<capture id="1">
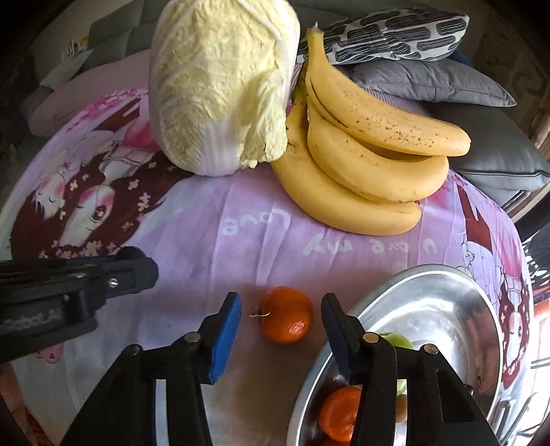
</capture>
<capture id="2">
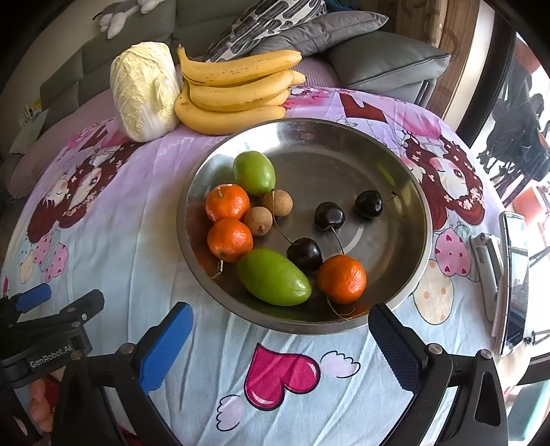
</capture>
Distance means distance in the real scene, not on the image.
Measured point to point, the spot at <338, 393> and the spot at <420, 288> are 4.6 inches apart.
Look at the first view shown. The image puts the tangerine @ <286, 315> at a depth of 4.6 inches.
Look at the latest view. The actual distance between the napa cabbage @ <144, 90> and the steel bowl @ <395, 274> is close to 14.2 inches.
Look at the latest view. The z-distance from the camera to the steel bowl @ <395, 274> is 6.2 inches.
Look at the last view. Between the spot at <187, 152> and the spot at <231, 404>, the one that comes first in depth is the spot at <231, 404>.
